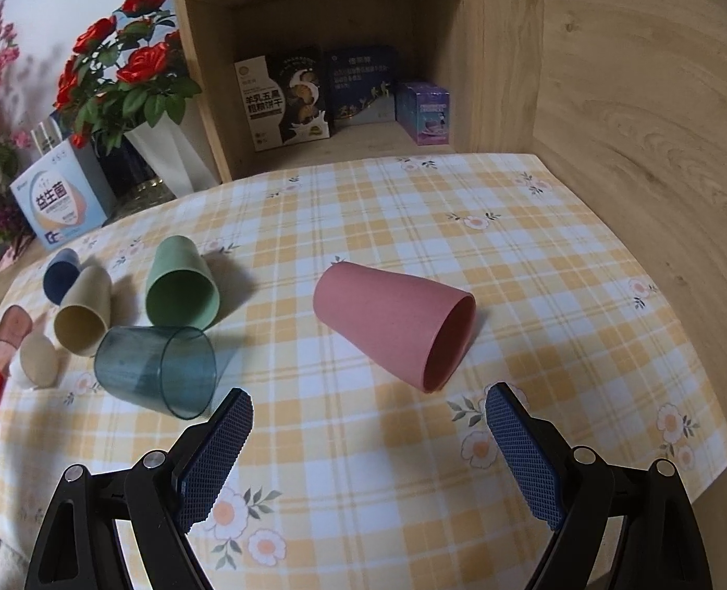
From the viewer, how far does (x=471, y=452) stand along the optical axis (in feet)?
0.607

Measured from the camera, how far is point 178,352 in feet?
0.712

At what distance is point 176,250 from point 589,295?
403 millimetres

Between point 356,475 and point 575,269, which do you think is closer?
point 356,475

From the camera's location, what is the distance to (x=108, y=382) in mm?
186

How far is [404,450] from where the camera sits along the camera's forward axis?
0.192 metres

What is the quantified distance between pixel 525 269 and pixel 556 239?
0.080 metres

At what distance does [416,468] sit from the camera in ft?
0.599

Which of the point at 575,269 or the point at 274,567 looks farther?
the point at 575,269

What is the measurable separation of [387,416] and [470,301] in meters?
0.096

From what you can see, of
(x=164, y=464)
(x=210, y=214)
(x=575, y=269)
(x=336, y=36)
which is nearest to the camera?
(x=164, y=464)

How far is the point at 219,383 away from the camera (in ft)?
0.777

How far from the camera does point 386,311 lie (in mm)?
195

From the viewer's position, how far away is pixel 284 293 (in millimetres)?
300

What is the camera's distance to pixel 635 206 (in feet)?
0.930

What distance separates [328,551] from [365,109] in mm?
788

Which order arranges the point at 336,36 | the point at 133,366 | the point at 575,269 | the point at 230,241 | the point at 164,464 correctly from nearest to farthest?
the point at 164,464 → the point at 133,366 → the point at 575,269 → the point at 230,241 → the point at 336,36

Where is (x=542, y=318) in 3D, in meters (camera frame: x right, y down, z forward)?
(0.158, 0.020, 0.253)

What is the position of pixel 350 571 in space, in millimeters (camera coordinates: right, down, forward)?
(-8, 163, 138)

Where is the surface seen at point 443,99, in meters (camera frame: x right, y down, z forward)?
(0.147, -0.366, 0.510)

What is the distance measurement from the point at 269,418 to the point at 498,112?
1.785 feet

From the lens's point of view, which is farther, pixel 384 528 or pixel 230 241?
pixel 230 241

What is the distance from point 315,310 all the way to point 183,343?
4.24 inches
